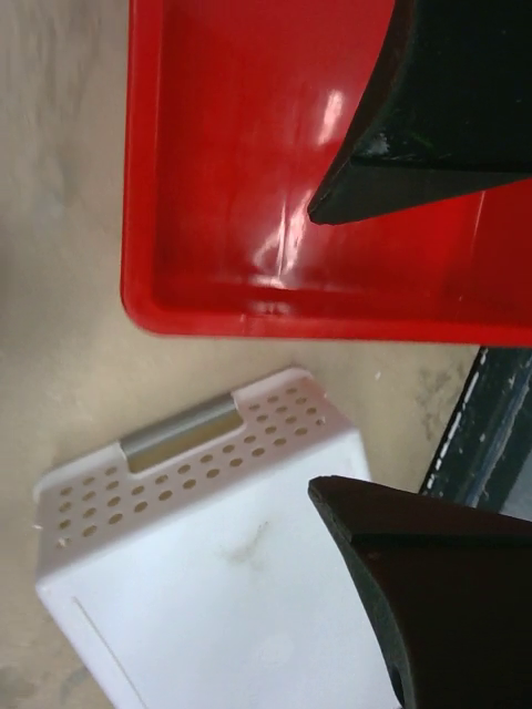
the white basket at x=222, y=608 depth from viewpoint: 25 cm
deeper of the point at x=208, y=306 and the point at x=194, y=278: the point at x=194, y=278
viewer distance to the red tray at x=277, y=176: 28 cm
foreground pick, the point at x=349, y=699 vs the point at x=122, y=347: the point at x=122, y=347
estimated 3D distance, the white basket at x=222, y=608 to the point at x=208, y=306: 18 cm
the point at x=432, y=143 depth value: 9 cm
